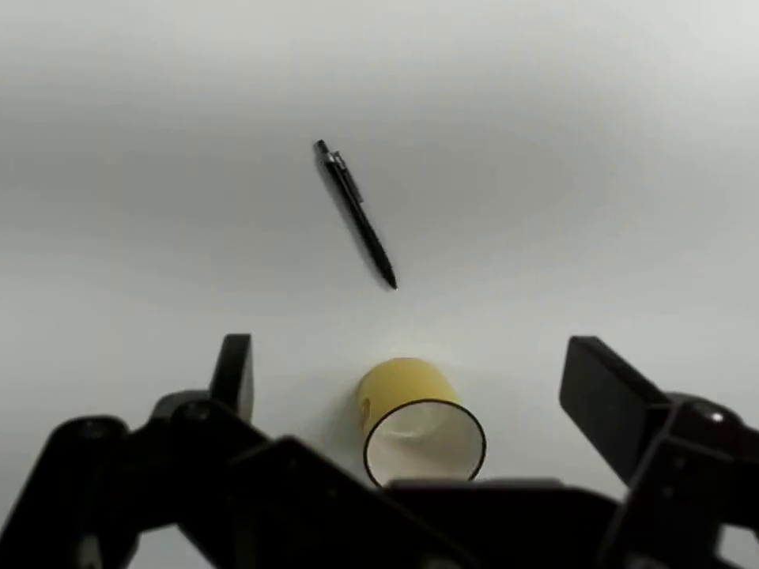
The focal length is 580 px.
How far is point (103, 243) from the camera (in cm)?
47.2
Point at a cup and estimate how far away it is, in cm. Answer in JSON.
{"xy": [424, 437], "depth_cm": 50.3}
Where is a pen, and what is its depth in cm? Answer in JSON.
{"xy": [336, 167], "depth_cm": 45.0}
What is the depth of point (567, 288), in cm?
50.0
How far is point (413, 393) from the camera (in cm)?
44.3
